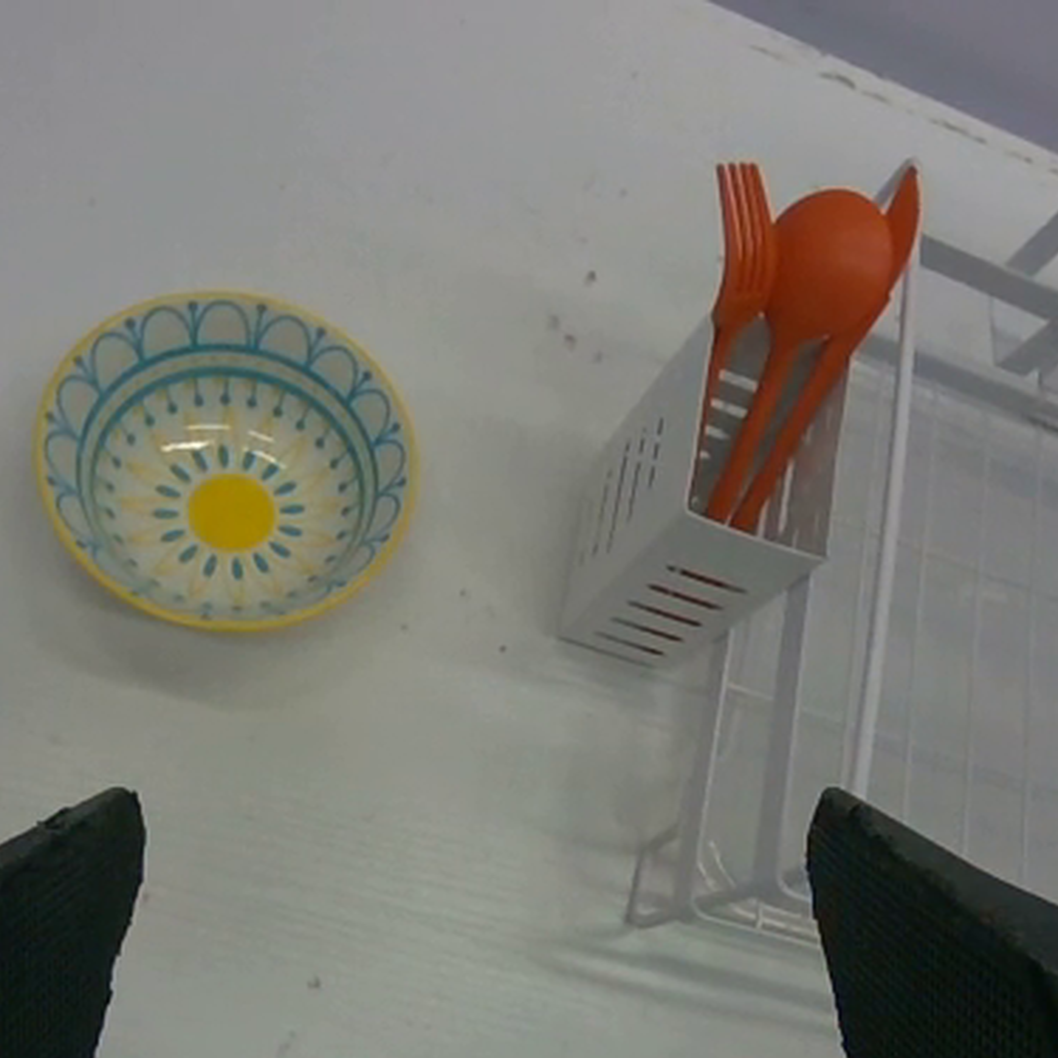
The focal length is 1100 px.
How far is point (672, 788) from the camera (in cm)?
41.9
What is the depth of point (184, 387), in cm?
38.3
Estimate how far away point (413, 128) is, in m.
0.484
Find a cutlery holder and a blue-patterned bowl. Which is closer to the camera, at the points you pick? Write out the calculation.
Cutlery holder: pixel (664, 576), depth ≈ 35.7 cm
Blue-patterned bowl: pixel (227, 450), depth ≈ 39.7 cm
Compare the depths: 35.7 < 39.7
Answer: cutlery holder
